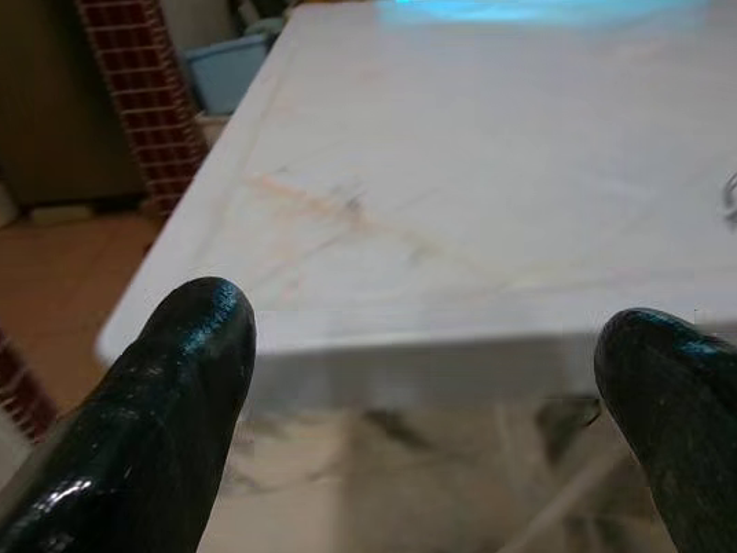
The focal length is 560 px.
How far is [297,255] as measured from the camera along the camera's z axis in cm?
31.5

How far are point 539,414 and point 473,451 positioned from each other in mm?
157

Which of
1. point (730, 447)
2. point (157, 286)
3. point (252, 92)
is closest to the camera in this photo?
point (730, 447)

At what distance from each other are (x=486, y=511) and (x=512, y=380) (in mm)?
756

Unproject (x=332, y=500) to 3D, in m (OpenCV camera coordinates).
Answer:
(-0.064, 0.390, 0.969)

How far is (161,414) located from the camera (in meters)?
0.066

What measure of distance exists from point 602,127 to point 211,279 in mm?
381

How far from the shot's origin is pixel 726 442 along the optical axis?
66mm

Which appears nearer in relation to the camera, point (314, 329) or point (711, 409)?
point (711, 409)

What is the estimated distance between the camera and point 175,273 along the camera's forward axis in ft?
1.035

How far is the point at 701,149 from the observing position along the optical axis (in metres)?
0.358

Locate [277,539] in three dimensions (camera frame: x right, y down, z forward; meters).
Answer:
(-0.153, 0.439, 0.926)

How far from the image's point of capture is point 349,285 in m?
0.286

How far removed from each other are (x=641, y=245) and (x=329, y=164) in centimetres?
21.9

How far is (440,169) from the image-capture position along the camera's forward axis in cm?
38.0

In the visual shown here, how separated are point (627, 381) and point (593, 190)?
0.877ft

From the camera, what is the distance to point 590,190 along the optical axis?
33.4cm

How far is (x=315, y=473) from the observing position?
1018 mm

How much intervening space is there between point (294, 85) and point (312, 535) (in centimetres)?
71.4

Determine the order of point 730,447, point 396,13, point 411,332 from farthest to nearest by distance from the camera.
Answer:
point 396,13 > point 411,332 > point 730,447

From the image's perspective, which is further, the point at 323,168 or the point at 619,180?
the point at 323,168

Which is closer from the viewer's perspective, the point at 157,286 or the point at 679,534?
the point at 679,534

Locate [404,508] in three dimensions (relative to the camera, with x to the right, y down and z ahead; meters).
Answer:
(0.061, 0.394, 0.937)
